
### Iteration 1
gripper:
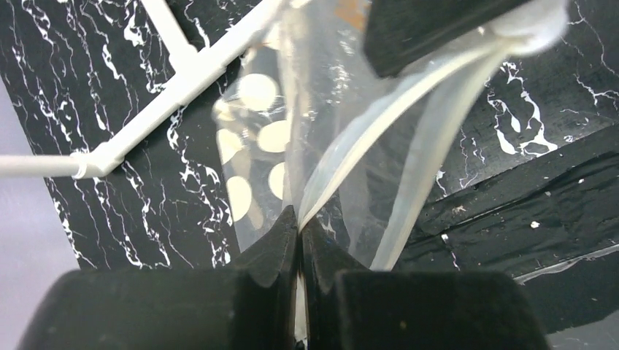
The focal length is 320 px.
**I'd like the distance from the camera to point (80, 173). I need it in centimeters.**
39

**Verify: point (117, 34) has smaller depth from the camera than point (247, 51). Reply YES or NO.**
NO.

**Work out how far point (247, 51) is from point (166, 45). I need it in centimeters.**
10


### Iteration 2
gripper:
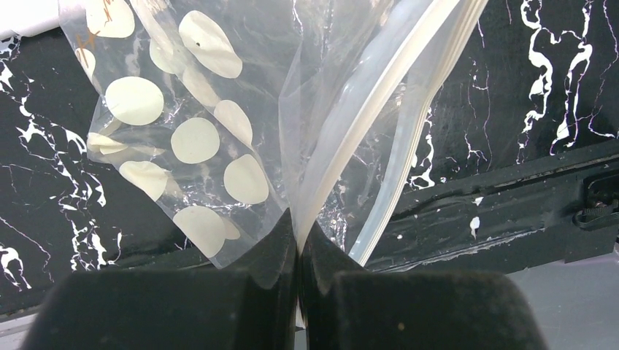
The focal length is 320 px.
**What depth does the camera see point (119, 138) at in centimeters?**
28


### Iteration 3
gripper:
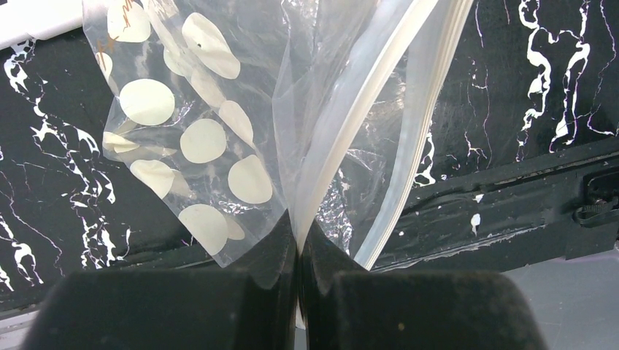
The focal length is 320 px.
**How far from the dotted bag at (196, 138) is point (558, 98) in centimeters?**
37


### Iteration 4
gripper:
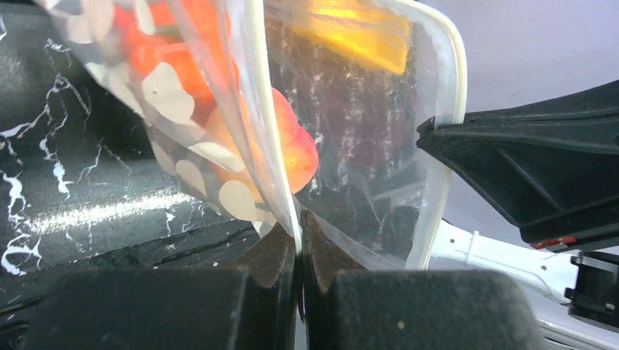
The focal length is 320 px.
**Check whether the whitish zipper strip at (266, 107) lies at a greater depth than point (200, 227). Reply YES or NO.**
NO.

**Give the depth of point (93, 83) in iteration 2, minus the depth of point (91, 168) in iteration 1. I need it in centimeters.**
-14

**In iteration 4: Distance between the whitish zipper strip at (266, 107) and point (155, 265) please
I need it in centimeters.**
35

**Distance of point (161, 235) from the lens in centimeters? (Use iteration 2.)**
33

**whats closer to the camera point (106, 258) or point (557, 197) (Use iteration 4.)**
point (557, 197)

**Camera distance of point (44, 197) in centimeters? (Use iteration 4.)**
29

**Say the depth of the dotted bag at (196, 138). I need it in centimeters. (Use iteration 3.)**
28

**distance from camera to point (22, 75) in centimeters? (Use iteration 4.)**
27

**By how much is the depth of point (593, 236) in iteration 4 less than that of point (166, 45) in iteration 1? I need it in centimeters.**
21

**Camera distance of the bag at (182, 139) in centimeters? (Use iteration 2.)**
28

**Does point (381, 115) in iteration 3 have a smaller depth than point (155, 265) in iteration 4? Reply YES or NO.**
YES.

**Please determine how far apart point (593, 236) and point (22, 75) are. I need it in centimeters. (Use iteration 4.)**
42

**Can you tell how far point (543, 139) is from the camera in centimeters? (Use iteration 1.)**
28

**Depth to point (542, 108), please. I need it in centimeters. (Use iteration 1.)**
28

